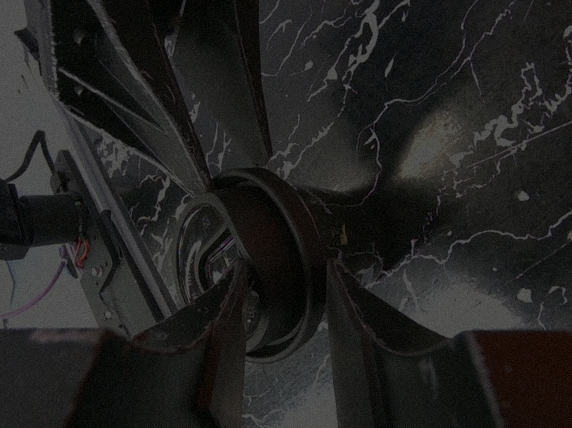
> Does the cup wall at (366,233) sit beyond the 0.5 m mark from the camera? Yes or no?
No.
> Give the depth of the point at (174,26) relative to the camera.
Approx. 0.184 m.
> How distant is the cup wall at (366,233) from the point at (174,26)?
Approx. 0.143 m.
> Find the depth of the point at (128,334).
Approx. 0.427 m.
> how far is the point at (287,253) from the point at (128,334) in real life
Approx. 0.362 m.
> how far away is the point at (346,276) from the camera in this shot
Approx. 0.117 m.
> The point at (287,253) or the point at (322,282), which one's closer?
The point at (322,282).
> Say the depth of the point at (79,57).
Approx. 0.150 m.
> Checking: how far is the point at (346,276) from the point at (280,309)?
Approx. 0.035 m.
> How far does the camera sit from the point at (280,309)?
Approx. 0.140 m.
